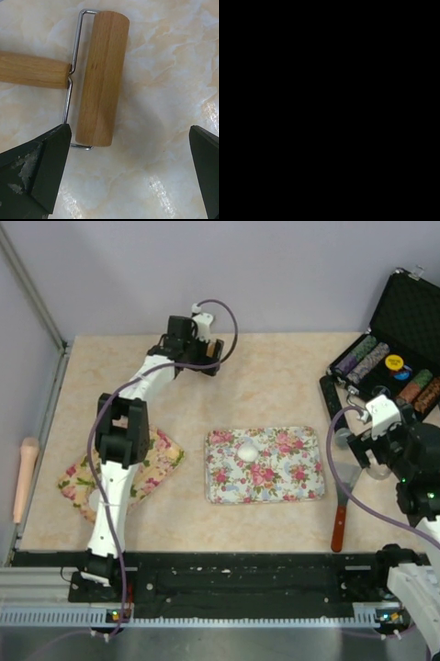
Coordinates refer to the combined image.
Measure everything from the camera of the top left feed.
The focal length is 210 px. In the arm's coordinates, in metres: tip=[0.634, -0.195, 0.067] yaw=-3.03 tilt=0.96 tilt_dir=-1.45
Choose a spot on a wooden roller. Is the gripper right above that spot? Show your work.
Wooden roller: at (101, 77)
Going straight down, the gripper lands at: (128, 129)
Offset right in the picture ≈ -0.021 m
Offset up in the picture ≈ 0.041 m
Picture right, in the arm's axes = (cos(yaw), sin(yaw)) = (cos(-3.03), sin(-3.03)) = (-0.994, -0.111)
Picture up, in the arm's axes = (-sin(yaw), cos(yaw)) = (0.111, -0.994)
Move = offset right · picture right + offset up · picture up = -0.021 · (-0.994, -0.111) + 0.041 · (0.111, -0.994) = (0.025, -0.038) m
New position = tip + move = (0.634, -0.195) + (0.025, -0.038) = (0.659, -0.233) m
Length of the move = √(0.025² + (-0.038)²) = 0.045 m
Lined up (within 0.02 m)? 0.045 ≥ 0.02, so no
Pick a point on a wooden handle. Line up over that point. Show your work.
Wooden handle: at (8, 67)
Going straight down, the gripper lands at: (128, 129)
Offset right in the picture ≈ -0.092 m
Offset up in the picture ≈ 0.048 m
Picture right, in the arm's axes = (cos(yaw), sin(yaw)) = (cos(-3.03), sin(-3.03)) = (-0.994, -0.111)
Picture up, in the arm's axes = (-sin(yaw), cos(yaw)) = (0.111, -0.994)
Move = offset right · picture right + offset up · picture up = -0.092 · (-0.994, -0.111) + 0.048 · (0.111, -0.994) = (0.097, -0.037) m
New position = tip + move = (0.634, -0.195) + (0.097, -0.037) = (0.731, -0.232) m
Length of the move = √(0.097² + (-0.037)²) = 0.104 m
Lined up before moving (within 0.02 m)? 0.104 ≥ 0.02, so no
